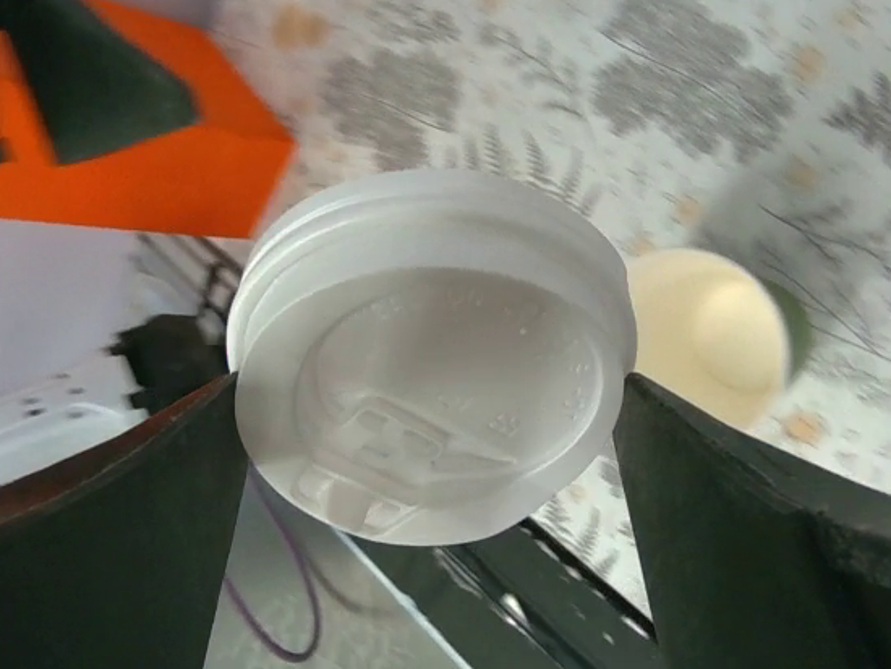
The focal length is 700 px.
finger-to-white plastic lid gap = 1.3in
